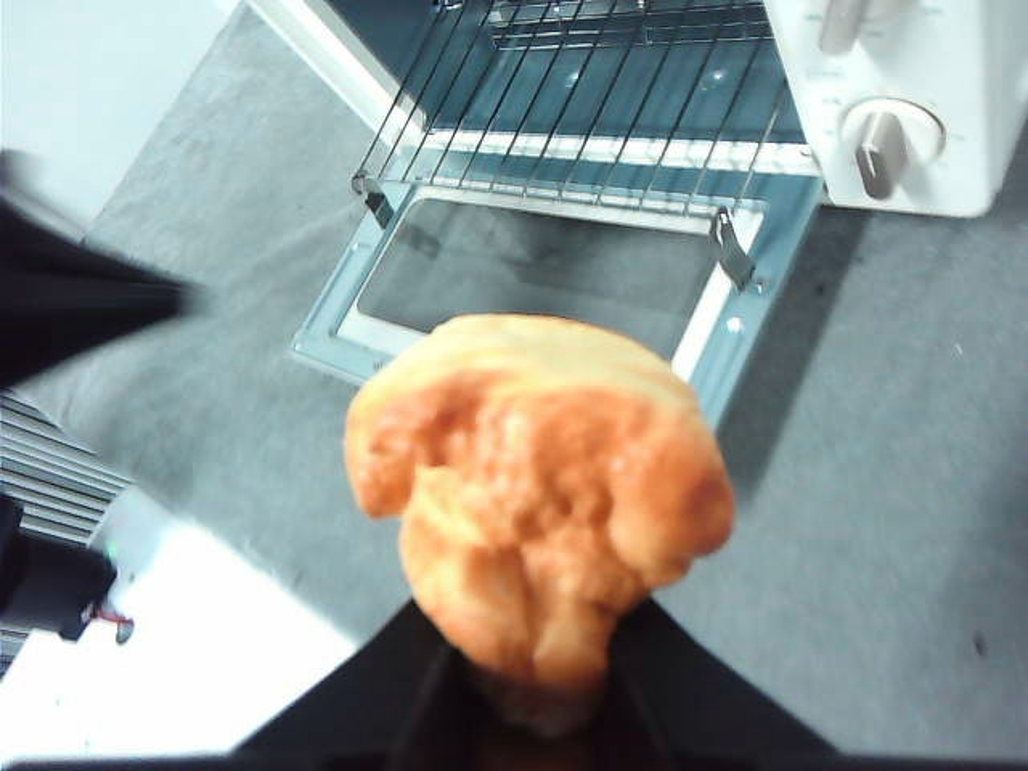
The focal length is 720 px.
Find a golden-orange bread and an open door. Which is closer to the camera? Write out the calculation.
Golden-orange bread: pixel (538, 484), depth: about 7.8 cm
Open door: pixel (546, 273), depth: about 44.4 cm
Compare the depths: 7.8 < 44.4
Answer: golden-orange bread
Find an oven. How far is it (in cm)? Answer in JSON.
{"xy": [916, 113], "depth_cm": 25.9}
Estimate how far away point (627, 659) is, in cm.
8.2
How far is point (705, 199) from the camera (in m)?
0.36
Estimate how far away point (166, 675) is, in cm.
45.9
